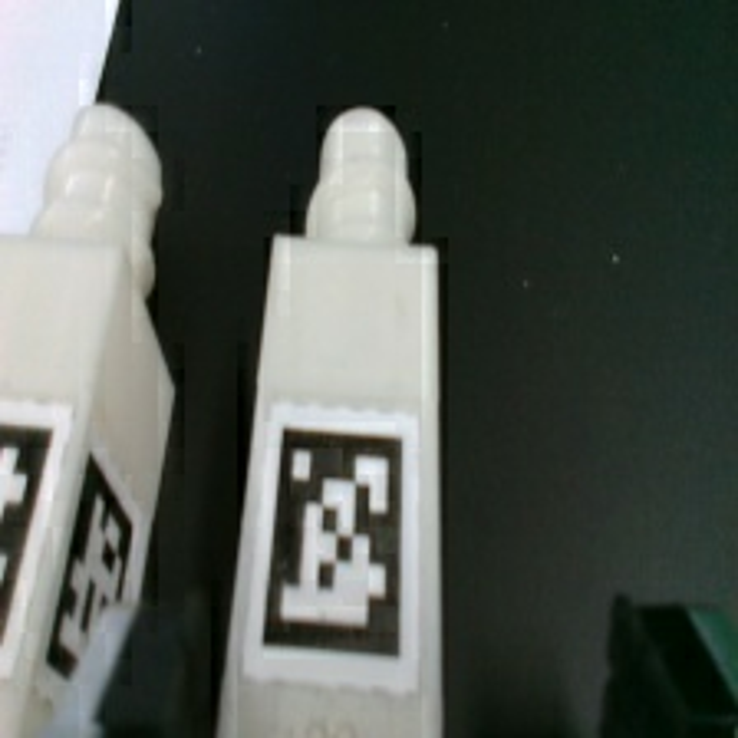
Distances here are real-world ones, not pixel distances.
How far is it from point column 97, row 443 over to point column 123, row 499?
0.4 in
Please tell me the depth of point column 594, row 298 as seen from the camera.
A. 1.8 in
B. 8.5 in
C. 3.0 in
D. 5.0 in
D
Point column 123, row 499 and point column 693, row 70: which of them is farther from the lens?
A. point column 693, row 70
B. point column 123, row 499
A
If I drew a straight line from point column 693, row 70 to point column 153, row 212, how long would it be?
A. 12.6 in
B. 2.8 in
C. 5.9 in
C
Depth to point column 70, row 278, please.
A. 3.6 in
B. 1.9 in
A
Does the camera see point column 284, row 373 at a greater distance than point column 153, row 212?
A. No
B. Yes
A
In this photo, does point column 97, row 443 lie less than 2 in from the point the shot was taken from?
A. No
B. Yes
A
